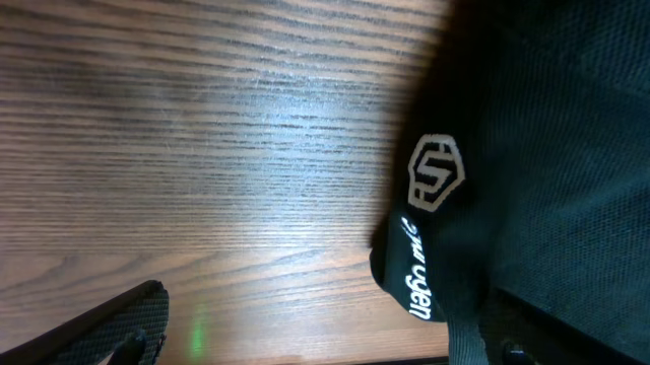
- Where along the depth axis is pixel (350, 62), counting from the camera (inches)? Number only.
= 3.8
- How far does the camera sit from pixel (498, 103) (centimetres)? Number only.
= 8.3
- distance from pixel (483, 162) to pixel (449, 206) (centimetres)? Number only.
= 1.7
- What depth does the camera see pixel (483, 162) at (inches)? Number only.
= 3.5
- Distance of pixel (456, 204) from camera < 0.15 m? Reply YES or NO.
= YES
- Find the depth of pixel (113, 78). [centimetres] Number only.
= 9.1
